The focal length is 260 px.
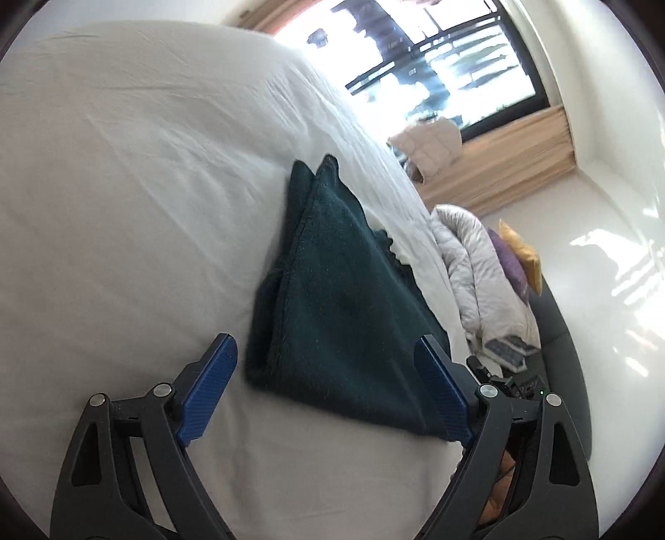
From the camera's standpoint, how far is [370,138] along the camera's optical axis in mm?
893

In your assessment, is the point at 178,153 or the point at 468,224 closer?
the point at 178,153

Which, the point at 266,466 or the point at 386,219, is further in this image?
the point at 386,219

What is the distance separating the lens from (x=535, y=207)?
1847mm

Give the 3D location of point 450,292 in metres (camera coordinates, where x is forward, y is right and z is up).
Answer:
(0.977, 0.521, -0.110)

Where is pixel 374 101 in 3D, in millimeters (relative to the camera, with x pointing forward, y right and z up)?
(2572, 577, 2002)

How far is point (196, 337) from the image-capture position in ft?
0.323

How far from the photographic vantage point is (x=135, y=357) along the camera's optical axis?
0.233 ft

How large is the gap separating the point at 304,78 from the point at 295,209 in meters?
0.463

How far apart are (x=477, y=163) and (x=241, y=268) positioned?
7.780 ft

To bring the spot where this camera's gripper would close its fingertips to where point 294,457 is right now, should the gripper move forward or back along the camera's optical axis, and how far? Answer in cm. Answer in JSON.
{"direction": "back", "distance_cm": 2.5}

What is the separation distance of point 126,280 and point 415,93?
3089 mm

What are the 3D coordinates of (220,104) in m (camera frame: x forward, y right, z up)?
(0.172, -0.092, 0.140)

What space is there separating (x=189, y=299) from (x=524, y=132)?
2.609m

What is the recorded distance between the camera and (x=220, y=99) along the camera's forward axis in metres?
0.174

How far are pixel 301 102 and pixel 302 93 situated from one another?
0.173ft

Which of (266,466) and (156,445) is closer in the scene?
(156,445)

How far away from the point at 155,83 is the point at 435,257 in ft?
3.277

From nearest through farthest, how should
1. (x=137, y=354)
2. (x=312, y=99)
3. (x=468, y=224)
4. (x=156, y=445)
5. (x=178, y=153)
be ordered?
1. (x=156, y=445)
2. (x=137, y=354)
3. (x=178, y=153)
4. (x=312, y=99)
5. (x=468, y=224)

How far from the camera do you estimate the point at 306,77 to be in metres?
0.486

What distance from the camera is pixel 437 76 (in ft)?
6.480

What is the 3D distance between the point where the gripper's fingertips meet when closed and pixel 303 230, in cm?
8.0

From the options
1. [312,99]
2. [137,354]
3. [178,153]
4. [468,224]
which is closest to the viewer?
[137,354]

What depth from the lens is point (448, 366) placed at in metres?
0.077

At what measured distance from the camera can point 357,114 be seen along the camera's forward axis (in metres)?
0.915

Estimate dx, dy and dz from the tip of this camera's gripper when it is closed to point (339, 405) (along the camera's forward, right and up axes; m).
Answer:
(0.013, 0.008, -0.053)

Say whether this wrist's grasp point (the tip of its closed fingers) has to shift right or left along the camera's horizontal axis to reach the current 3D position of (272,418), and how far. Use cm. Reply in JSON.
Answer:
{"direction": "left", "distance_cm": 2.8}
